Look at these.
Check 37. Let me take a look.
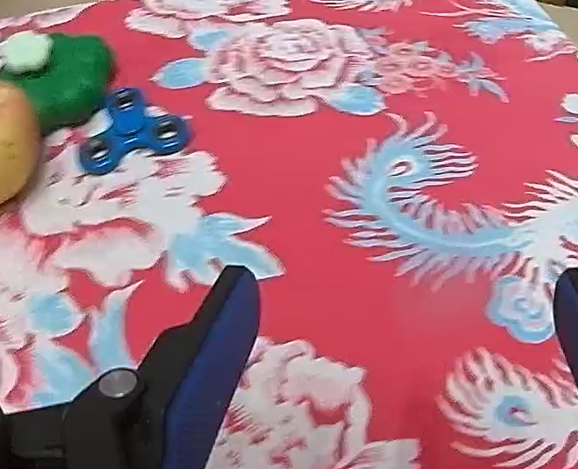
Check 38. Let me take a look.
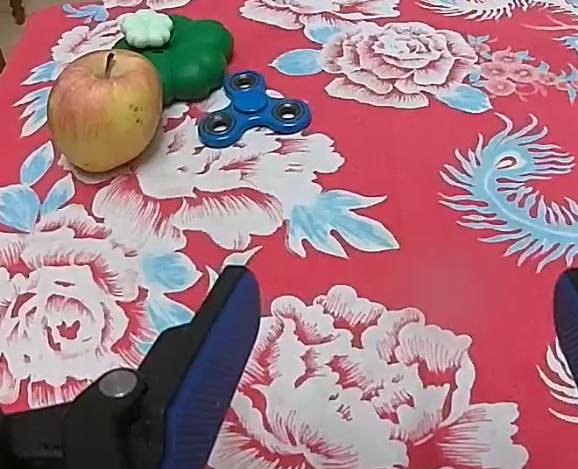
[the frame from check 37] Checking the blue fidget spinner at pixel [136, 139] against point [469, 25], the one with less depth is the blue fidget spinner at pixel [136, 139].
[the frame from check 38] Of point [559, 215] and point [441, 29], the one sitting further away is point [441, 29].
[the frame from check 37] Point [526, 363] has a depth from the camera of 22.6 centimetres.
